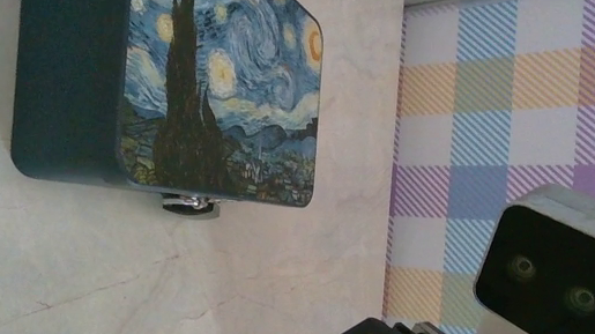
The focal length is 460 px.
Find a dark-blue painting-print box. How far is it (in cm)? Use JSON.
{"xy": [170, 59], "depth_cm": 19.1}
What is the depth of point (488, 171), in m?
0.721
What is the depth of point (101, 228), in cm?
25.7
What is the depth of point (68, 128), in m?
0.186
